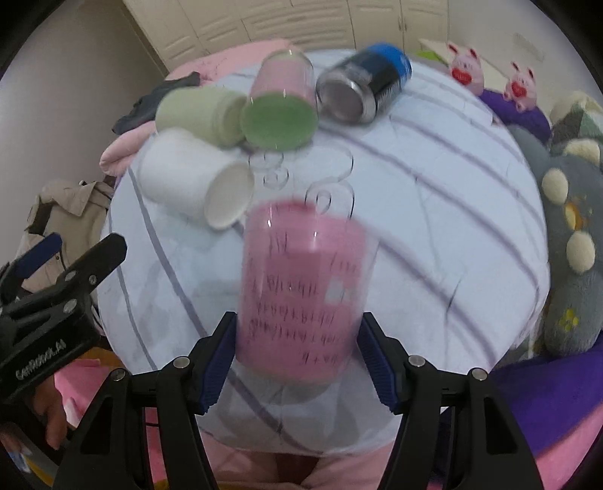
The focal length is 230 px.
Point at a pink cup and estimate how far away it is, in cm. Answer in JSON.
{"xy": [306, 262], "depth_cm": 8.3}
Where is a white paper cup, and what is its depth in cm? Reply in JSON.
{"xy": [185, 174], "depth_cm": 13.5}
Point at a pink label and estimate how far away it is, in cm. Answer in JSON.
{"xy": [287, 75], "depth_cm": 15.5}
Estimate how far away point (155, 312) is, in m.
0.16
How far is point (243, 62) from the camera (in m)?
0.77
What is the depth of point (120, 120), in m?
0.72
